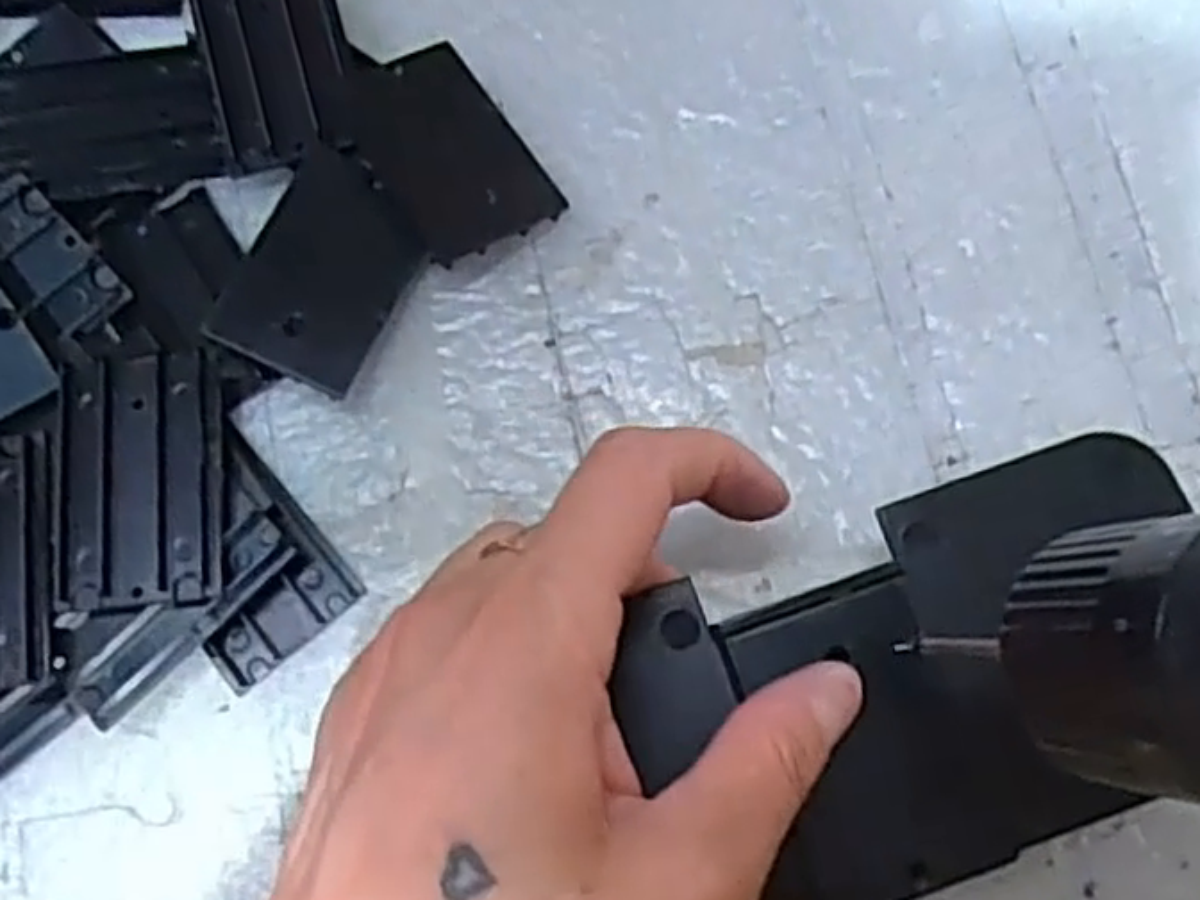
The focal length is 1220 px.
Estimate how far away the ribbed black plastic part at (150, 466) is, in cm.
26.6
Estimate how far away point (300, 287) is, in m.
0.283
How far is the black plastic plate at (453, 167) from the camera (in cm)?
29.7
